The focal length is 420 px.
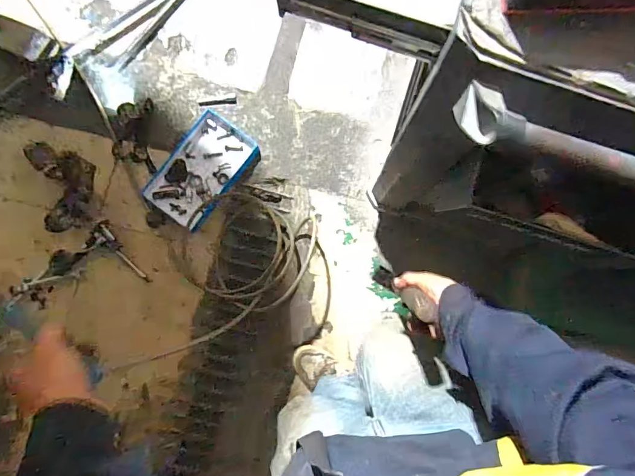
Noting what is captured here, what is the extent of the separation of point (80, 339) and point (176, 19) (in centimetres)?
117.4

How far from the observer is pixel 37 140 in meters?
1.509

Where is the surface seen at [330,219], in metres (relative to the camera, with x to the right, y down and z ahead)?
(0.054, -0.065, 1.496)

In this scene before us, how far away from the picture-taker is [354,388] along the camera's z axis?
728 mm

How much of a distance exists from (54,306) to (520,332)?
5.129ft

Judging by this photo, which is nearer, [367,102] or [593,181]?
[593,181]

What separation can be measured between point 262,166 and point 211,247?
33.1 centimetres

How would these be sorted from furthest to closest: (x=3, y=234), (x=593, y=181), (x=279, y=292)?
1. (x=3, y=234)
2. (x=279, y=292)
3. (x=593, y=181)

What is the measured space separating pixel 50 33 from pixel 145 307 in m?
1.007

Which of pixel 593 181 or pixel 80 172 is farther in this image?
pixel 80 172

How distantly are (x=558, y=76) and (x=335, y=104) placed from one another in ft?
3.867

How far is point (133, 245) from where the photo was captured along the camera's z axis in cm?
152.3

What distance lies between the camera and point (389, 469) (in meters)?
0.338

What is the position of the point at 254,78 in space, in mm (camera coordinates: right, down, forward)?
(-221, -579, 1550)

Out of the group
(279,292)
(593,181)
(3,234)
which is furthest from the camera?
(3,234)

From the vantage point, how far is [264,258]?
4.901 ft

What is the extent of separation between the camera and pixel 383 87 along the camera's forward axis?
59.78 inches

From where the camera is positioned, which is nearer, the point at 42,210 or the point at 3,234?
the point at 42,210

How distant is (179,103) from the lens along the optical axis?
1526 millimetres

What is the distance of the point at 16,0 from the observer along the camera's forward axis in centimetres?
157.5

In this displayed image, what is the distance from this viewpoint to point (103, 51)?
61.80 inches

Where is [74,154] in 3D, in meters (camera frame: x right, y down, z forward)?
(-0.809, -0.283, 1.496)

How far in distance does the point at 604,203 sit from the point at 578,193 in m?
0.044
